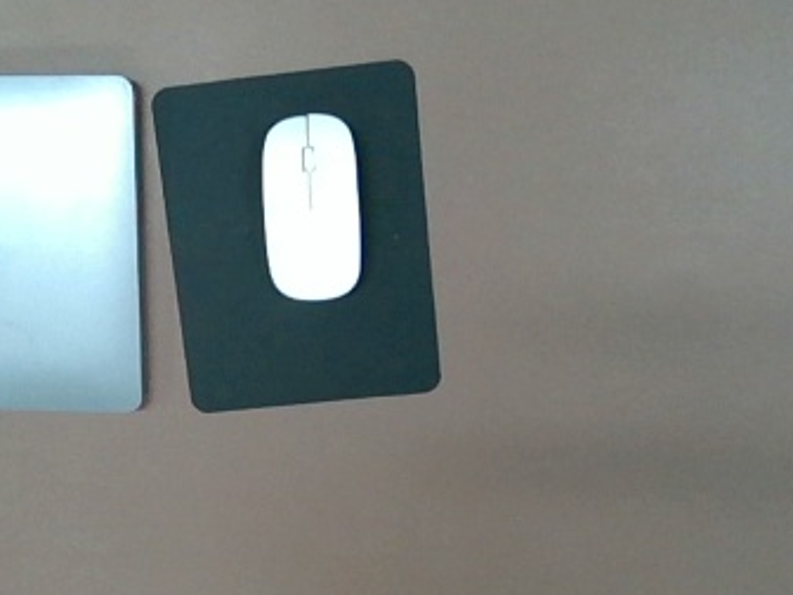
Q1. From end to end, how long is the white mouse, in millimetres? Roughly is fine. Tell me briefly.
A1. Probably 112 millimeters.

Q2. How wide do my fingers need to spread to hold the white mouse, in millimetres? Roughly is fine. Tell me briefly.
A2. 56 millimeters or so.

